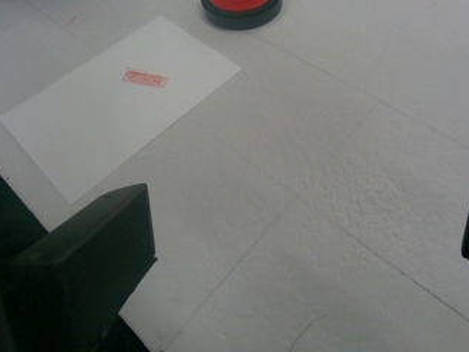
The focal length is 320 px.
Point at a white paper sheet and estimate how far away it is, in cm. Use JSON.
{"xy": [90, 121], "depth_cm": 22.4}
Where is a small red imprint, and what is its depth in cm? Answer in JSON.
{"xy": [137, 77], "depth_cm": 24.2}
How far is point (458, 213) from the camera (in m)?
0.177
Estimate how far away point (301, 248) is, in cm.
17.2
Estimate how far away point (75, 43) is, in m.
0.265
